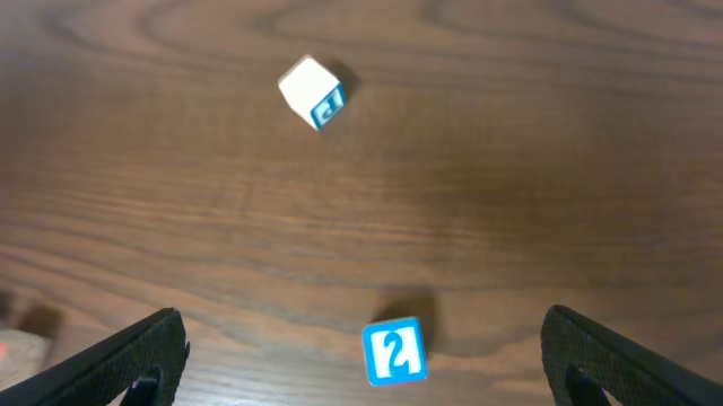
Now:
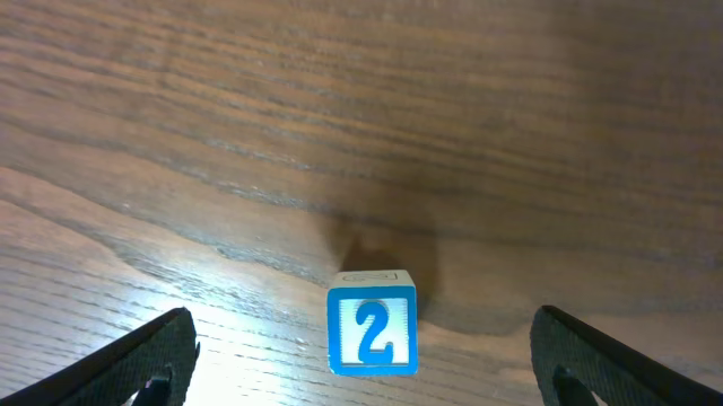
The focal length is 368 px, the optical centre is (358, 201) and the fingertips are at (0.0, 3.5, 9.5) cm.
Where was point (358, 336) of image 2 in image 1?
[386, 357]
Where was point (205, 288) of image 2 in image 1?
[280, 348]
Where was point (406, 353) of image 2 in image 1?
[418, 365]
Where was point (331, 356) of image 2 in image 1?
[369, 374]
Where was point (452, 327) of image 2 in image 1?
[452, 354]
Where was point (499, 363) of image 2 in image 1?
[491, 377]
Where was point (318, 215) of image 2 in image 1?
[350, 288]
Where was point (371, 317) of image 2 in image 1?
[392, 343]
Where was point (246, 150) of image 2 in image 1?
[300, 251]
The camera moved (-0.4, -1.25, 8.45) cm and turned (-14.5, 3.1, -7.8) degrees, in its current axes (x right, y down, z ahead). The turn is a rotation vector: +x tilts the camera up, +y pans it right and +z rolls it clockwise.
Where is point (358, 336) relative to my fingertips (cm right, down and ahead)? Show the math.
In image 1: (386, 357)
Lens distortion: small
With the camera's turn undone = (386, 357) rotated by (14.5, -3.1, 7.8) degrees = (351, 257)
Parallax in y = 257 − 336 = -79 px
Pixels from centre = 257 − 201 = 56 px
Depth = (focal length × move down − pixels from centre × move ahead) ÷ parallax = (368 × (-1.25) − 56 × 8.45) ÷ (-79) = (-460 − 473.2) ÷ (-79) = -933.2 ÷ (-79) = 11.8 cm
Right of the camera = (x − centre x) × depth ÷ focal length = (358 − 358) × 11.8 ÷ 368 = 0.0 cm
Down from the camera = (y − centre y) × depth ÷ focal length = (336 − 201) × 11.8 ÷ 368 = 4.3 cm
From the fingertips = (right, down, depth) − fingertips = (0.0, 4.3, 11.8) − (0.0, 3.5, 9.5) = (0.0, 0.8, 2.3) cm
If I closed now, would that point be between the fingertips? no
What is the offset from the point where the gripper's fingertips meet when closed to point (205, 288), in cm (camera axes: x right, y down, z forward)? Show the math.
In image 1: (280, 348)
Lens distortion: small
With the camera's turn undone = (280, 348) rotated by (14.5, -3.1, 7.8) degrees = (252, 237)
Parallax in y = 237 − 288 = -51 px
Pixels from centre = 237 − 201 = 36 px
Depth = (focal length × move down − pixels from centre × move ahead) ÷ parallax = (368 × (-1.25) − 36 × 8.45) ÷ (-51) = (-460 − 304.2) ÷ (-51) = -764.2 ÷ (-51) = 15.0 cm
Right of the camera = (x − centre x) × depth ÷ focal length = (205 − 358) × 15.0 ÷ 368 = -6.2 cm
Down from the camera = (y − centre y) × depth ÷ focal length = (288 − 201) × 15.0 ÷ 368 = 3.5 cm
From the fingertips = (right, down, depth) − fingertips = (-6.2, 3.5, 15.0) − (0.0, 3.5, 9.5) = (-6.2, 0.0, 5.5) cm
If I closed now, would that point be between the fingertips? no
